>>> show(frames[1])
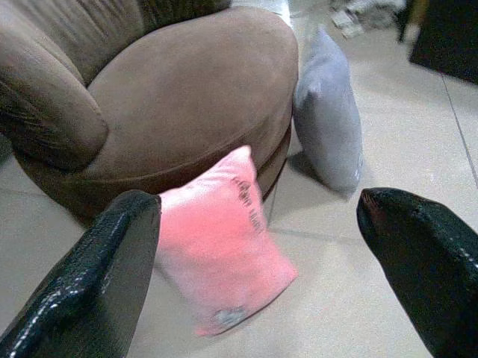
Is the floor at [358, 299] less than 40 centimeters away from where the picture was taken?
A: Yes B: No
B
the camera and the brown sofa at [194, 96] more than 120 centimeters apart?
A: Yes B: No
B
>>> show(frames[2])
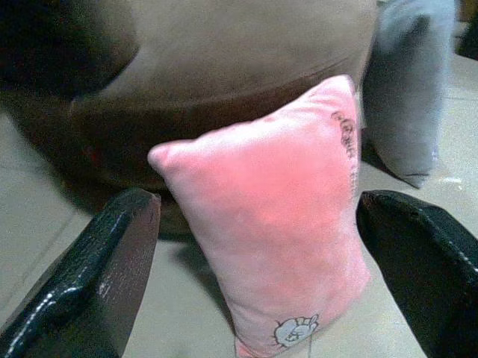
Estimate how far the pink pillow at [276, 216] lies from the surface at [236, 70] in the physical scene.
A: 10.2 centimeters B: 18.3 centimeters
B
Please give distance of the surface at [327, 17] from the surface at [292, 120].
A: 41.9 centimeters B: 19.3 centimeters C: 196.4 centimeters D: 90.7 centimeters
B
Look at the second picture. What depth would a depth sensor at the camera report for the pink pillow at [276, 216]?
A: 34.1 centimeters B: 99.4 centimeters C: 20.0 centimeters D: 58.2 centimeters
A
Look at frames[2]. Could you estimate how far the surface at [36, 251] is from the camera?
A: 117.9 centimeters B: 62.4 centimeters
B
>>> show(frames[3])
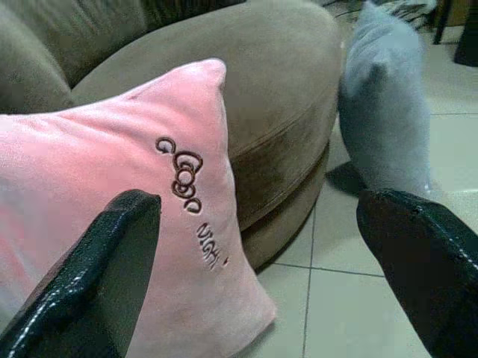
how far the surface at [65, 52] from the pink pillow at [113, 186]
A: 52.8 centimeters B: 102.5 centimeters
A
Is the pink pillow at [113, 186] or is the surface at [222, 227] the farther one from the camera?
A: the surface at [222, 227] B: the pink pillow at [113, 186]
A
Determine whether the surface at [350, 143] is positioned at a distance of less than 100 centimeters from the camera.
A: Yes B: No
A
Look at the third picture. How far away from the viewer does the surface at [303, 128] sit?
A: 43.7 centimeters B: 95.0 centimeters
A
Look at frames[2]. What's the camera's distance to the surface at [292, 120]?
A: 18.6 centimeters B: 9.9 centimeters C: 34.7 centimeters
C
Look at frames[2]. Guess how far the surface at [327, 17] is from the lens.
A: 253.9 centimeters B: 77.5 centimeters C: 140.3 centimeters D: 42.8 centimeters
D
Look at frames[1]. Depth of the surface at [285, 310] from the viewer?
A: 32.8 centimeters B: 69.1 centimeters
B
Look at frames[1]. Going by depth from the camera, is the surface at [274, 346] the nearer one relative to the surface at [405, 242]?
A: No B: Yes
A
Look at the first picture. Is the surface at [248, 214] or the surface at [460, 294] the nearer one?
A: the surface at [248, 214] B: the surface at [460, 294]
B
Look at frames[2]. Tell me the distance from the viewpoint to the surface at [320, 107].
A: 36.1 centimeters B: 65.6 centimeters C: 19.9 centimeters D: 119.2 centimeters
A
